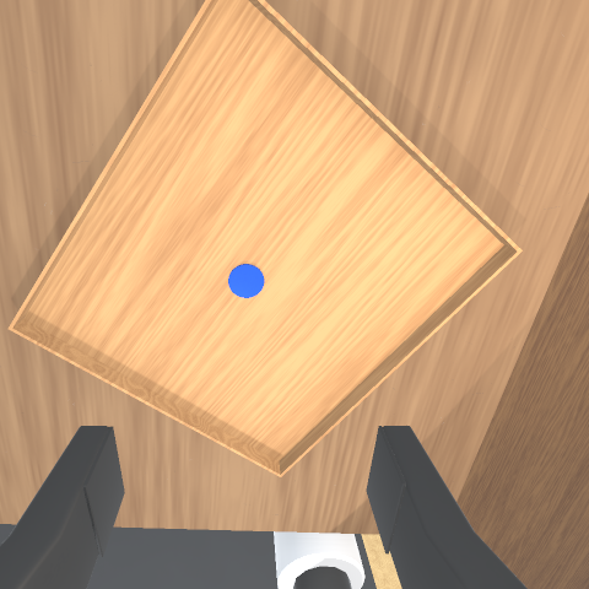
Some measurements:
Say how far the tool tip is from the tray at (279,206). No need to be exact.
The Euclidean distance from the gripper fingertips to the tray at (279,206) is 19 centimeters.

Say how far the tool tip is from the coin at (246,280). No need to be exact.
The Euclidean distance from the gripper fingertips to the coin at (246,280) is 18 centimeters.

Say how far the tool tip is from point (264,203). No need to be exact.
The Euclidean distance from the gripper fingertips to point (264,203) is 19 centimeters.

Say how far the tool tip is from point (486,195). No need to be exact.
The Euclidean distance from the gripper fingertips to point (486,195) is 25 centimeters.

